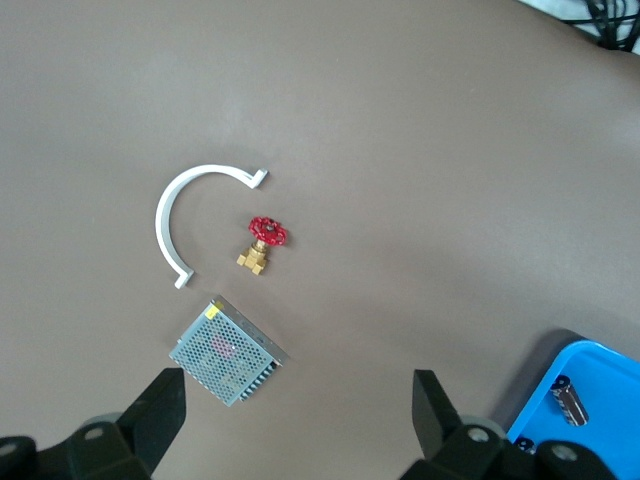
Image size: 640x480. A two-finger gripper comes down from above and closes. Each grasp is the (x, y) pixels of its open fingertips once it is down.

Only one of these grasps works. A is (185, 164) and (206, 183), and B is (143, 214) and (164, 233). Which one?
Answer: A

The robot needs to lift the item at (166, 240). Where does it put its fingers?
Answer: [[165, 183], [183, 197]]

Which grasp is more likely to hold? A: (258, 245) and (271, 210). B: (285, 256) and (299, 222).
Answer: A

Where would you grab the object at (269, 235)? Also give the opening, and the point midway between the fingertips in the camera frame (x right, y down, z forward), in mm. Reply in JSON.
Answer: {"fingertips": [[261, 243], [278, 216]], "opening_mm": 43, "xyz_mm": [-70, -18, 515]}

